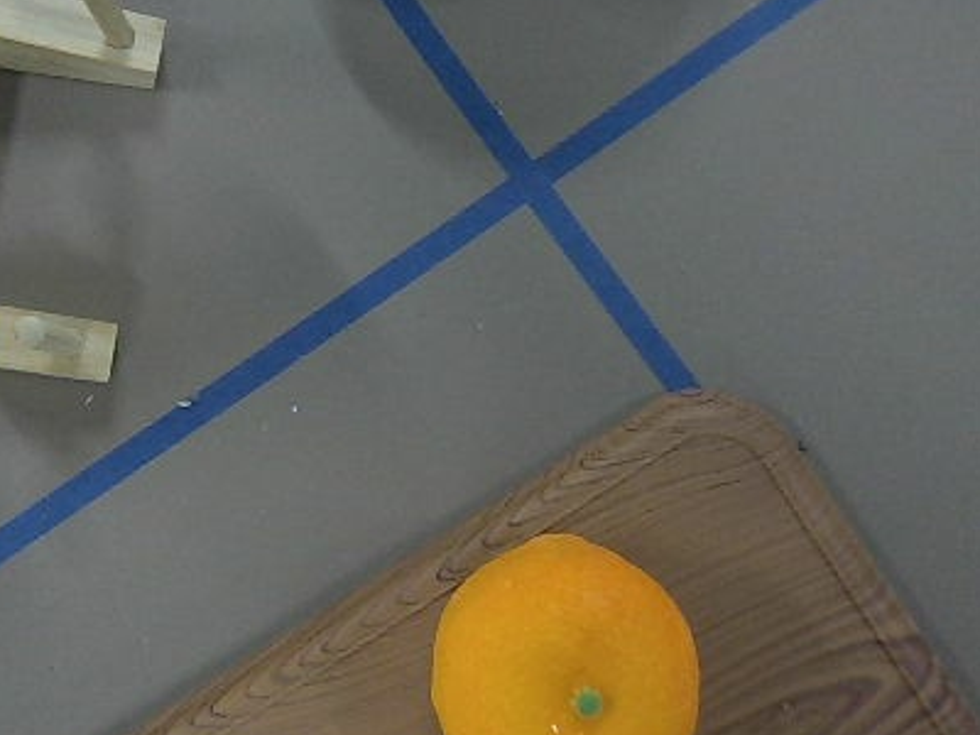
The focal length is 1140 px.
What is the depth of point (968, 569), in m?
0.363
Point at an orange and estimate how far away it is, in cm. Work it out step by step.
Position in the image: (567, 665)
Endpoints: (432, 676), (697, 676)
Apparent size = 697 - 432 = 265 px
True size ≈ 7.0 cm
Distance = focal length · true size / apparent size = 1140 · 7.0 / 265 = 30.1 cm
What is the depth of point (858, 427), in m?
0.369
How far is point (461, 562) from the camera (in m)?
0.352
